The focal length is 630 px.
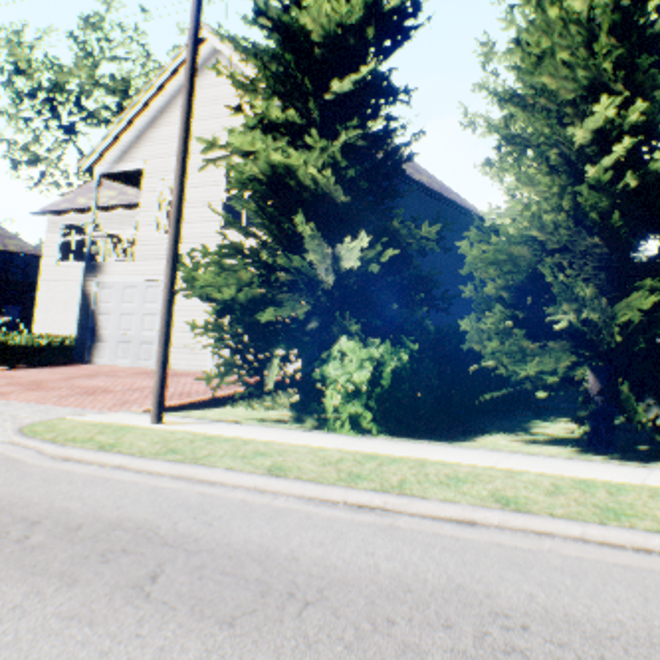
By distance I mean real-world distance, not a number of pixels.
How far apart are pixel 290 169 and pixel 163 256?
11.5m

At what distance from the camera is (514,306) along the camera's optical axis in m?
10.7

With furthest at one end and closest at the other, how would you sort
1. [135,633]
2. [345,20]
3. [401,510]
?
[345,20], [401,510], [135,633]

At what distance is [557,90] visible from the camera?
30.3ft

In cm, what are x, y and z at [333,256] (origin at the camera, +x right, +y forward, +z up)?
(13, 1111, 133)

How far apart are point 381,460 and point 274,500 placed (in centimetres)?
187

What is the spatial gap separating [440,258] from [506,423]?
1343cm

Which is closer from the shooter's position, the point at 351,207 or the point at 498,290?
the point at 498,290

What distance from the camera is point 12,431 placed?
10202 millimetres

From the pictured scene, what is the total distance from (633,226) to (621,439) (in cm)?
371

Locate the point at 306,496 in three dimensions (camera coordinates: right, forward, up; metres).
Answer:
(-0.17, 6.63, -1.59)

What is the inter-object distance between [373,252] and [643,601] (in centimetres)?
771

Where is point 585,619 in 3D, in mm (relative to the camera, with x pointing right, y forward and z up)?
(1481, 3657, -1632)

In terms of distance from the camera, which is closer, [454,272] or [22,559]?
[22,559]

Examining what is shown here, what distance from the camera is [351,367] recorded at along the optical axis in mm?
10094

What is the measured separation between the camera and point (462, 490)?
640 centimetres

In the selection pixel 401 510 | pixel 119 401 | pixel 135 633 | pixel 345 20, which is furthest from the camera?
pixel 119 401

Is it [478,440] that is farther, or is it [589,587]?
[478,440]

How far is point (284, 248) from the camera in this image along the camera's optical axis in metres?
13.3

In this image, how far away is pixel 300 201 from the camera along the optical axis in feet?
39.2

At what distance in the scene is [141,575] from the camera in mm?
4510

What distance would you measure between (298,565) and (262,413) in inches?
372

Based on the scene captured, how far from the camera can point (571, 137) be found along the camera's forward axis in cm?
898
